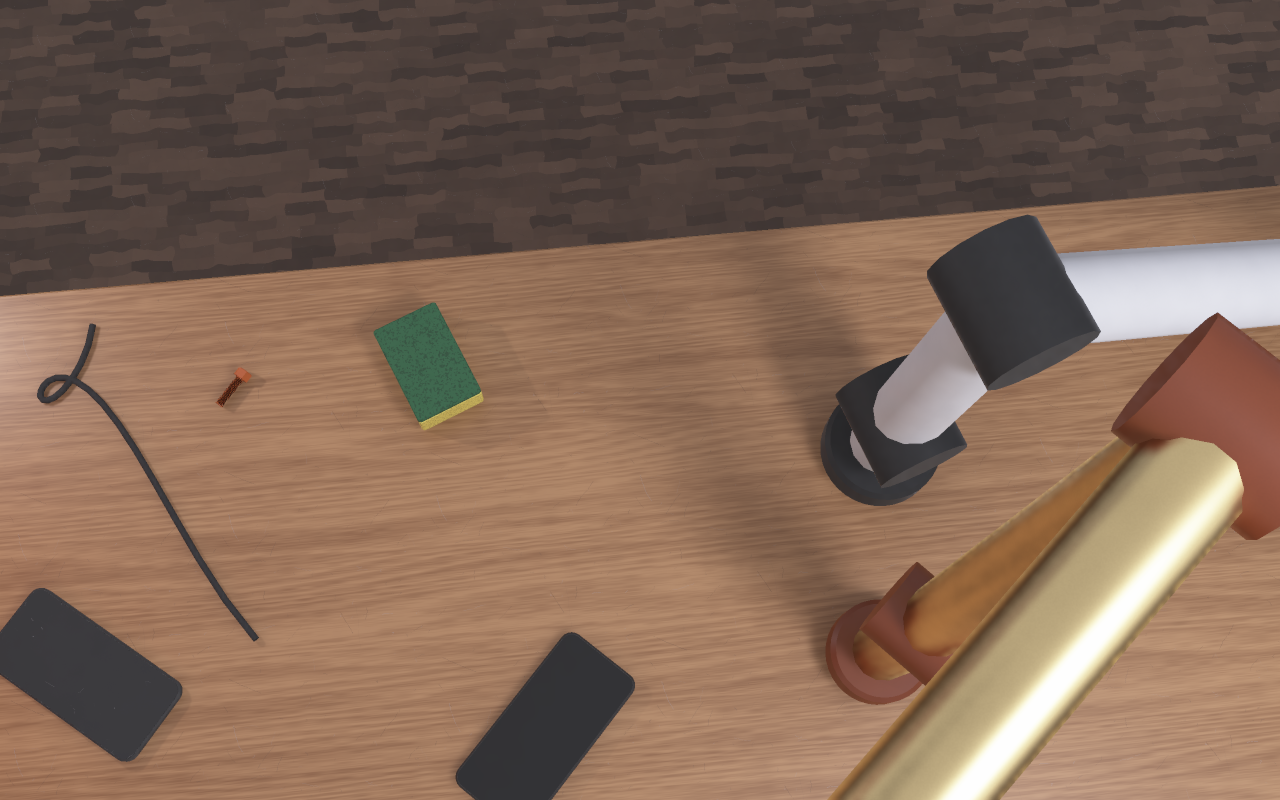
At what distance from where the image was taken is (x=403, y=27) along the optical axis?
88.93 inches

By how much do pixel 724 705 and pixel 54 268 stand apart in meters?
1.467

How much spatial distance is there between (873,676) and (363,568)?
43.6 cm

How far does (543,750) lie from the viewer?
3.675 ft

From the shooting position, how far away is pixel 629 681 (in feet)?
3.730

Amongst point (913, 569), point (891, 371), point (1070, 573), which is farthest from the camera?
point (891, 371)

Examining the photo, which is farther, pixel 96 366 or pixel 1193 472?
pixel 96 366

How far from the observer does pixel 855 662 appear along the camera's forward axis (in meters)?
1.118

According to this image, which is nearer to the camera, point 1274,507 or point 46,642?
point 1274,507

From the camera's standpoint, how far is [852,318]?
1237 millimetres

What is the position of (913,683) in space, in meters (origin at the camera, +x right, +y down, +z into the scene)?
(0.223, 0.231, 1.116)

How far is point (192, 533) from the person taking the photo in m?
1.170

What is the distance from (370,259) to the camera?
2.147 metres

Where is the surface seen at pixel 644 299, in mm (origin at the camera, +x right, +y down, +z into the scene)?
(4, -91, 1238)

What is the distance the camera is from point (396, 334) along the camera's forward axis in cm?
118.8

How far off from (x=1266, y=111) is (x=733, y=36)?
88.6 centimetres

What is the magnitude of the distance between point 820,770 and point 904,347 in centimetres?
37.8
